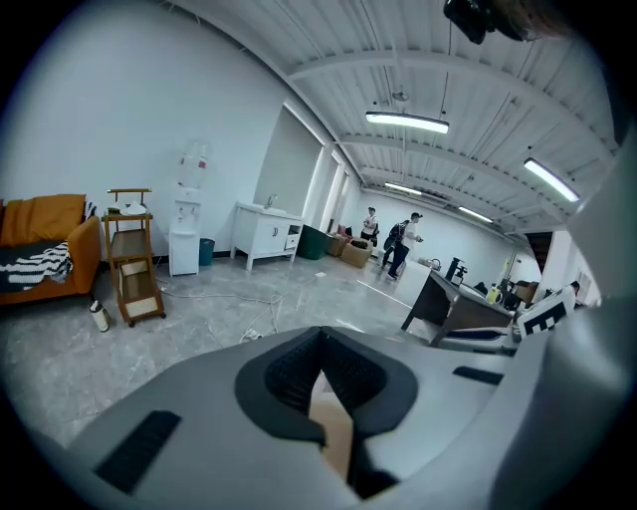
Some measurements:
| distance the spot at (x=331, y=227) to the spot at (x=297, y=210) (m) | 1.88 |
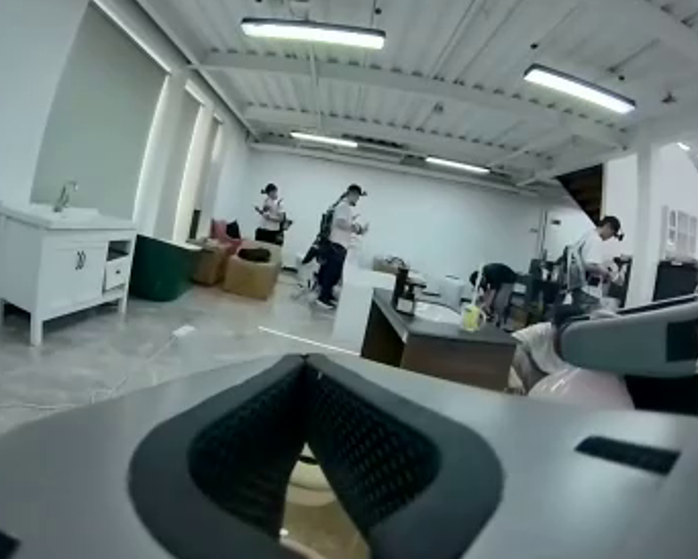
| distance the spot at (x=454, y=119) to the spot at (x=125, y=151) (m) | 4.15 |
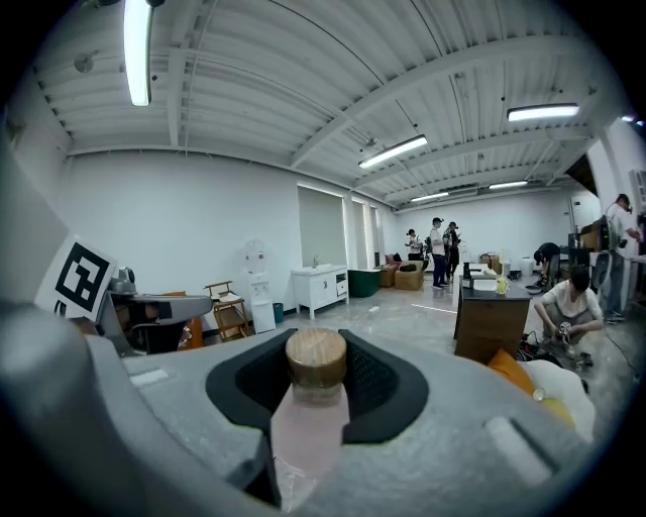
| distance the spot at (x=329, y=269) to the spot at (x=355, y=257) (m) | 1.46 |
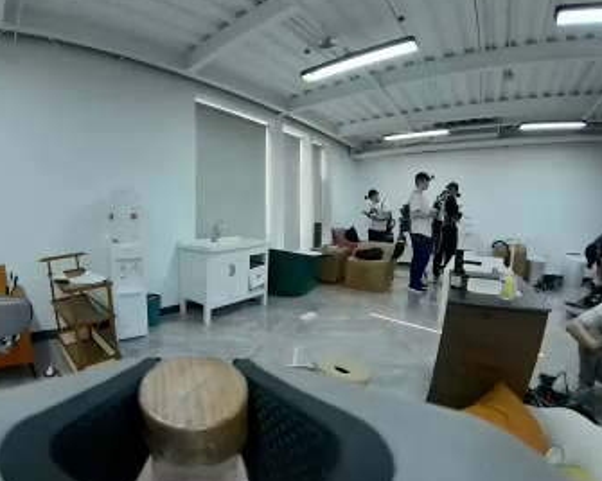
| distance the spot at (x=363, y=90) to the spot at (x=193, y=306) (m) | 3.39 |
